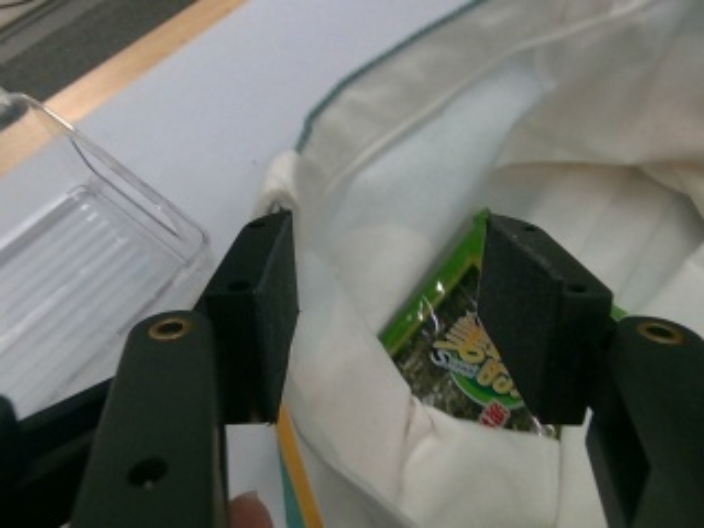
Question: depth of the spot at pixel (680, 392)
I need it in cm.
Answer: 6.0 centimeters

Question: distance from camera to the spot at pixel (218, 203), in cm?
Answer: 31.4 centimeters

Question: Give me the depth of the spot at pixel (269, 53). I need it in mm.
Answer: 385 millimeters

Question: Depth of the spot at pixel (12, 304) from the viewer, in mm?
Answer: 280 millimeters

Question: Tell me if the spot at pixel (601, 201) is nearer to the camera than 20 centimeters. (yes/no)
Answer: No

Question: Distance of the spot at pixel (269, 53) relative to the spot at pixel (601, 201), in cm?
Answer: 27.4 centimeters

